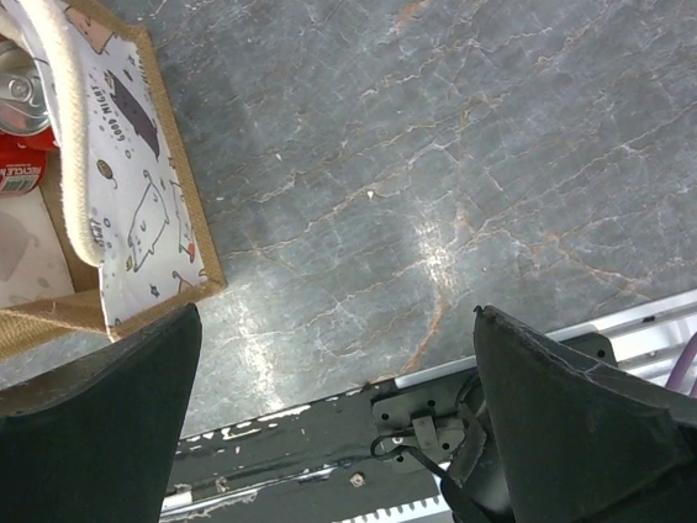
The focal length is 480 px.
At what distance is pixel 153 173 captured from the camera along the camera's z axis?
1.076ft

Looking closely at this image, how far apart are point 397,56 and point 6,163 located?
0.935 ft

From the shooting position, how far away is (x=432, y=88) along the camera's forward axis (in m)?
0.373

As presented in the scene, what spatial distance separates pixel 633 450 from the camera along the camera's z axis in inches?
2.75

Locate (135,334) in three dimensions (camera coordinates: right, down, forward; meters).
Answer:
(-0.052, 0.018, 0.116)

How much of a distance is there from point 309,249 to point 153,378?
0.288 metres

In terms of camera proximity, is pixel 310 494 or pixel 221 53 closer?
pixel 221 53

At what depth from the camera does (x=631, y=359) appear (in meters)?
0.392

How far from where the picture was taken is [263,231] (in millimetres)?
396

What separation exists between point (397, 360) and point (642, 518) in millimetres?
337

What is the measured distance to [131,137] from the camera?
30.8 cm

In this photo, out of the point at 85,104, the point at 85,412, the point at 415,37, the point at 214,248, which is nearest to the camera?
the point at 85,412

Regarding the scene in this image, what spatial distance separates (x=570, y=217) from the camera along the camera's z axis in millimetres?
380

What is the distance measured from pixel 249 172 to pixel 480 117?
0.612ft

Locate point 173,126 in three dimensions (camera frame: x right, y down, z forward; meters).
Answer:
(-0.142, -0.110, 0.389)

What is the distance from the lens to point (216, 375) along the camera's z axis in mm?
415

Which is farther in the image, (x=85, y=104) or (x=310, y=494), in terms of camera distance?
(x=310, y=494)

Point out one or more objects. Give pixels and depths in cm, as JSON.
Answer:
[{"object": "can", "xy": [3, 109], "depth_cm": 27.8}]
